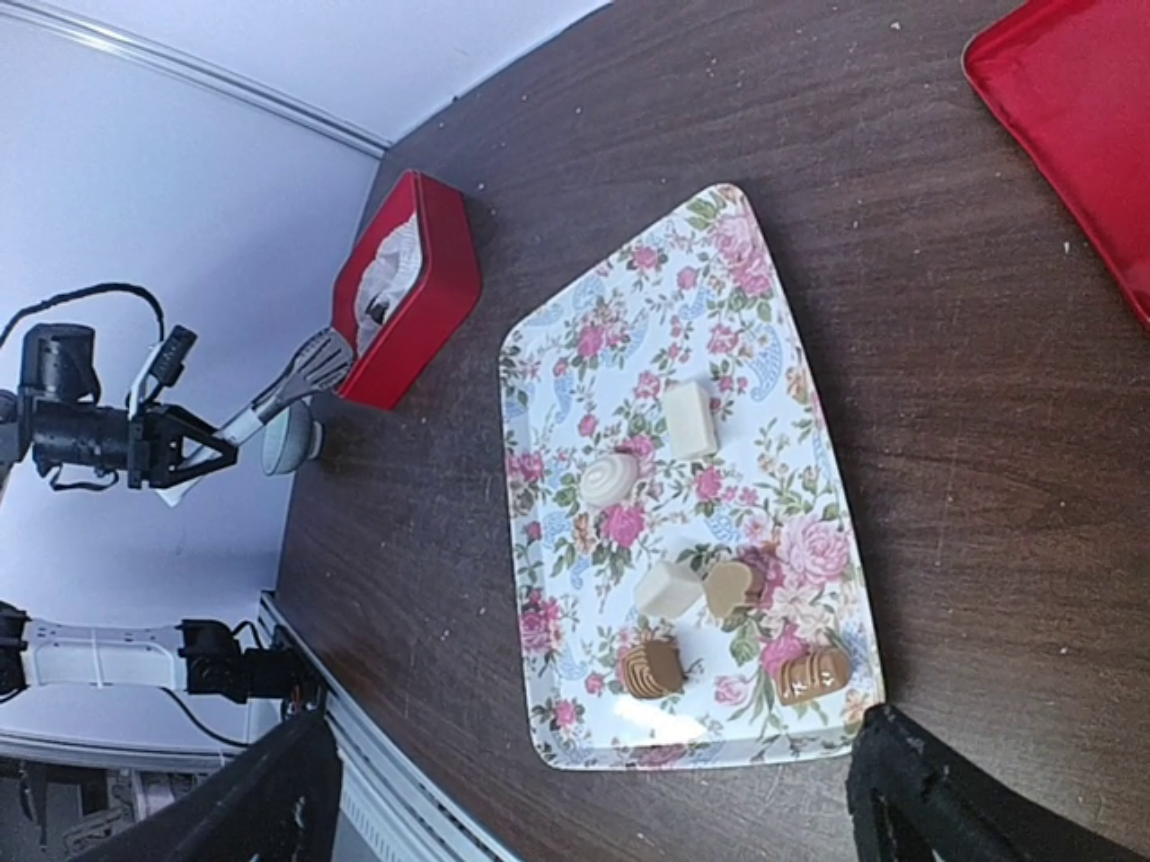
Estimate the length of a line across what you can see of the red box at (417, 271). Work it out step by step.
Actual span ≈ 22.4 cm
Opposite edges: (339, 393), (463, 200)
Span in the image = √((463 − 339)² + (393 − 200)²) = 229 px
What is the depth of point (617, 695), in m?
0.310
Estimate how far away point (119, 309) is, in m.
0.650
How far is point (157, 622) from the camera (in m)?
0.696
